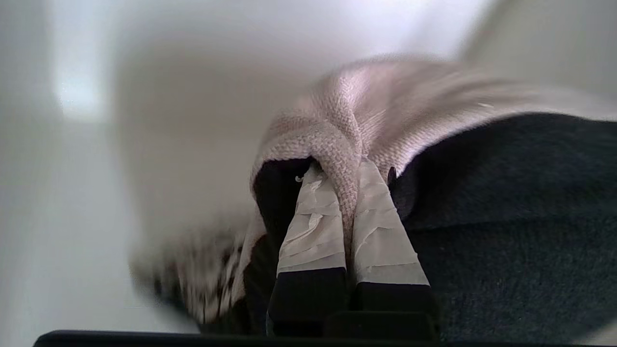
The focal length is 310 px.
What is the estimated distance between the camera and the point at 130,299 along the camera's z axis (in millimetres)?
283

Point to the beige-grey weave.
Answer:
(347, 144)
